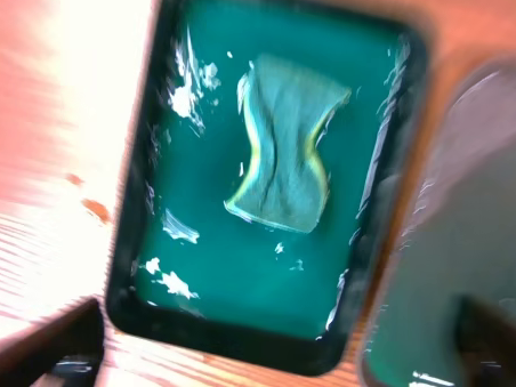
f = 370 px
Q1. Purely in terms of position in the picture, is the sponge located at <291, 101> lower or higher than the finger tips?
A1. In the picture, the sponge located at <291, 101> appears higher than the finger tips.

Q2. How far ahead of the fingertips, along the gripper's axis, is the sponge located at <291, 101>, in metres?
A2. 0.184 metres or so.

